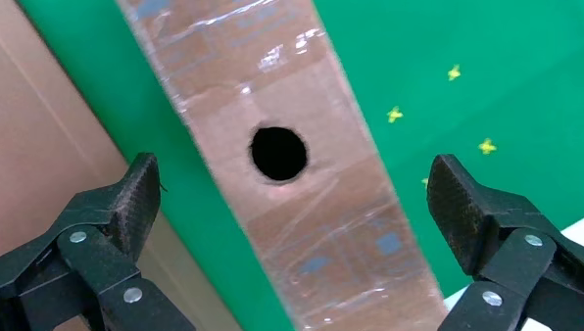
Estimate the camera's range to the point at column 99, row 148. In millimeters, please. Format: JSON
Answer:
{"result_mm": 321}
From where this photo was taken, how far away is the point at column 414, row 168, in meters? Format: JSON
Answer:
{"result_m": 0.400}
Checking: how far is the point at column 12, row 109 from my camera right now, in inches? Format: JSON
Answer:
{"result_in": 9.5}
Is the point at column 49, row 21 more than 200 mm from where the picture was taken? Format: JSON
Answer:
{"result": true}
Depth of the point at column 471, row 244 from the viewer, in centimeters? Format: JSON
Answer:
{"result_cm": 13.0}
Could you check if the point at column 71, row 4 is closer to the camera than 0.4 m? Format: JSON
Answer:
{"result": true}
